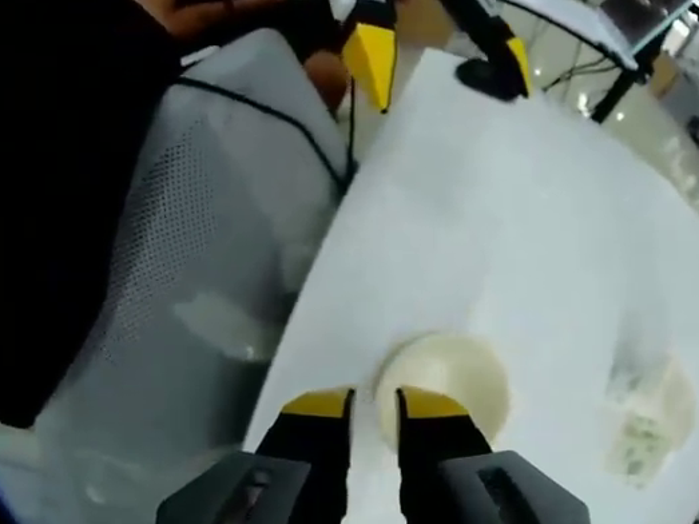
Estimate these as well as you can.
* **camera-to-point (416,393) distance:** 103mm
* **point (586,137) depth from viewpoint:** 299mm
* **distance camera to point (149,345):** 163mm
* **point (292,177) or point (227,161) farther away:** point (292,177)
